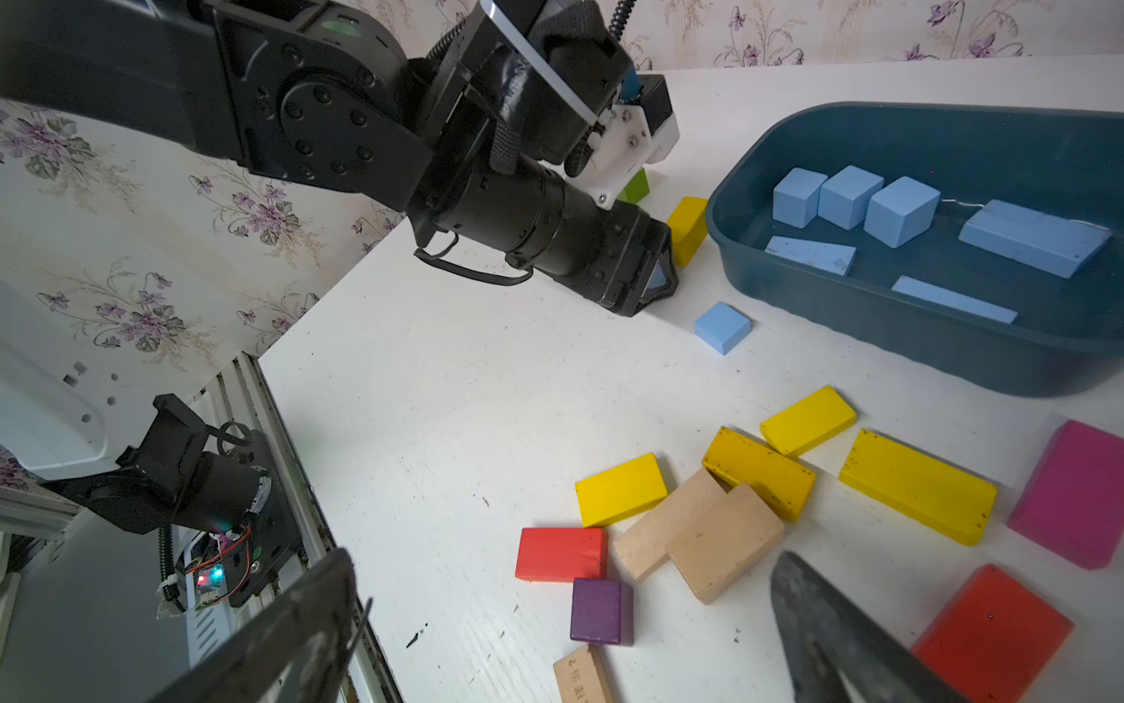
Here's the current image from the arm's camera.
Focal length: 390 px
Question: Is a gripper opening of 7 cm too small to fit around the purple block at [599, 613]?
Answer: No

Question: Please state how far the red block at [559, 552] has to travel left/right, up/down and forward/back, in directions relative to the camera, to get to the purple block at [599, 613].
Answer: 2.3 cm to the right, 1.4 cm down and 3.7 cm back

